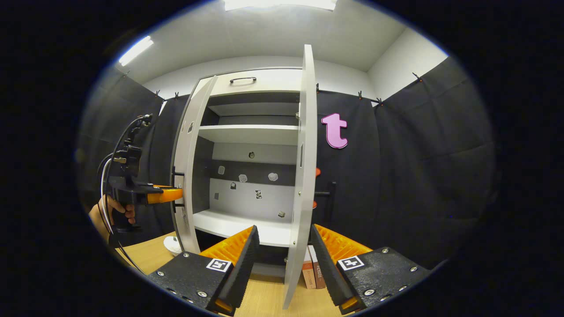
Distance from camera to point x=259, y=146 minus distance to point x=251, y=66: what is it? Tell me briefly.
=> That's about -956 mm.
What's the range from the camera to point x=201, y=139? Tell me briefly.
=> Looks like 548 mm.
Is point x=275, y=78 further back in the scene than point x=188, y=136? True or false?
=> true
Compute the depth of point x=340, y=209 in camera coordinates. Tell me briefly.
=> 720 mm or so.
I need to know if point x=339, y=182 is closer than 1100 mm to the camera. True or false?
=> true
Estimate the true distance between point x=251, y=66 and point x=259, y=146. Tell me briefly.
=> 1846 mm or so.
